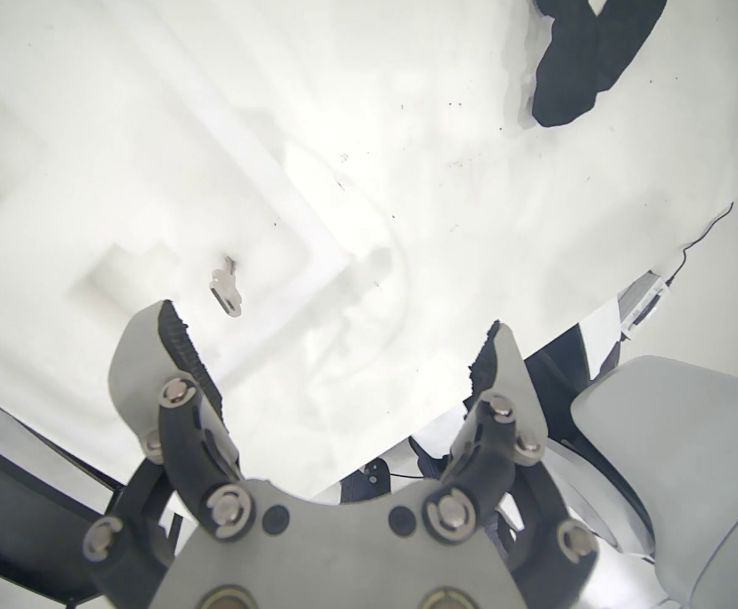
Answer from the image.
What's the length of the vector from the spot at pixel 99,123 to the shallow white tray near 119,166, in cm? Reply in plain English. Approximately 1.9 centimetres.
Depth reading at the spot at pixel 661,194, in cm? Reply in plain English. Approximately 26.8 centimetres.
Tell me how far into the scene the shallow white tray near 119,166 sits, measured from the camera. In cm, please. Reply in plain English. The camera is 11.9 centimetres from the shallow white tray near 119,166.
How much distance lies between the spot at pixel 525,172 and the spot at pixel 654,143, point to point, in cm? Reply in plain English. Just about 13.2 centimetres.
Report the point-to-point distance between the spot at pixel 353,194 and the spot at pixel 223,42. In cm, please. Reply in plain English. I get 10.5 centimetres.
